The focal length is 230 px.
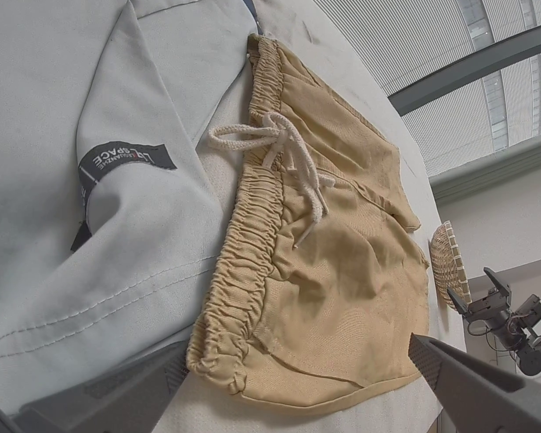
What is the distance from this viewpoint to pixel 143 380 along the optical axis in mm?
56

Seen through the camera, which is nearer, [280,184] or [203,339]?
[203,339]

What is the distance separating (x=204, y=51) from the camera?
16.4 centimetres

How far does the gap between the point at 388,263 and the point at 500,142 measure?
203.8 centimetres

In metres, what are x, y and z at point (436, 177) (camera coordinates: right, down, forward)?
(1.365, -0.343, 1.583)

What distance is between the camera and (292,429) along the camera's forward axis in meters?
0.118

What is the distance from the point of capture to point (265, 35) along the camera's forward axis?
0.275 metres

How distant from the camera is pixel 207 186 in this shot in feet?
0.417

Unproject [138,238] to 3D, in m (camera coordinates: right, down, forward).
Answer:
(-0.050, 0.008, 0.080)

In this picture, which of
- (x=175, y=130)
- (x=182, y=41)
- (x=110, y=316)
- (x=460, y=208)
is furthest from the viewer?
(x=460, y=208)

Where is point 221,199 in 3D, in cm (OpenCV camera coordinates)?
(-3.2, -1.1, 14.5)

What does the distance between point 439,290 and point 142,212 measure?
67.4 cm

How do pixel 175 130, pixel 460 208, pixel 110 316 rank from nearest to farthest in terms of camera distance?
pixel 110 316 → pixel 175 130 → pixel 460 208

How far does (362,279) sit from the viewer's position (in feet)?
0.672

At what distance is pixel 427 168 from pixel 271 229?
2019 millimetres

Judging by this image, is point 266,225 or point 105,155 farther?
point 266,225

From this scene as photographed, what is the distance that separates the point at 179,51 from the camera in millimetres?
146

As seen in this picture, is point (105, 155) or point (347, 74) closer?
point (105, 155)

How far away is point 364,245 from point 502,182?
91.29 inches

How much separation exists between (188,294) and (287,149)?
11.7 cm

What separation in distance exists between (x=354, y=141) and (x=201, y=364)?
11.16 inches

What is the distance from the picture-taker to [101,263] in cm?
6.7

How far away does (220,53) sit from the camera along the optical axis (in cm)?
17.6
